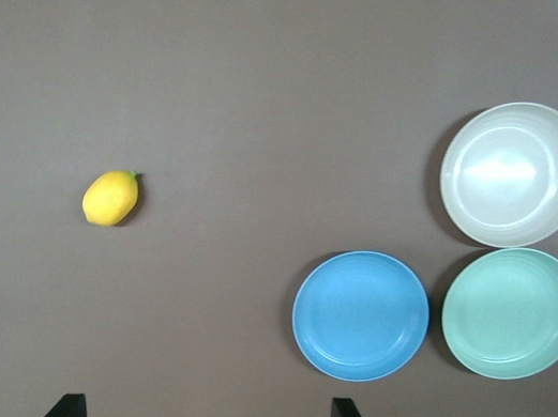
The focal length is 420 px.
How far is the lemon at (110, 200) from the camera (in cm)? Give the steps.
Real size ≈ 7.4 cm
Edge pixels: (110, 171), (110, 225)
Apparent size = 225 − 171 = 54 px
Distance = focal length × real size / apparent size = 420 × 7.4 / 54 = 57.6 cm
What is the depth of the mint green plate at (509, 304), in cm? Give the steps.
Real size ≈ 19.3 cm
Edge pixels: (508, 249), (508, 379)
Apparent size = 379 − 249 = 130 px
Distance = focal length × real size / apparent size = 420 × 19.3 / 130 = 62.4 cm
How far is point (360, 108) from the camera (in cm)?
58.7
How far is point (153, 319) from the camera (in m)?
0.645
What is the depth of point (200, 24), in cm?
57.9
